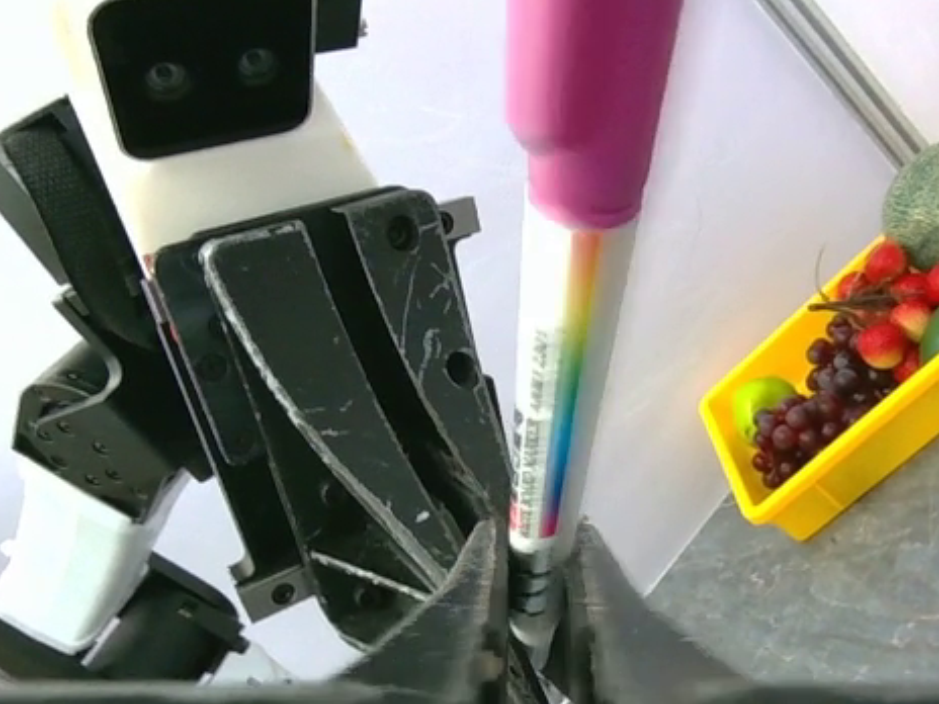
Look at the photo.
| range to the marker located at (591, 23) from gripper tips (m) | 0.10 |
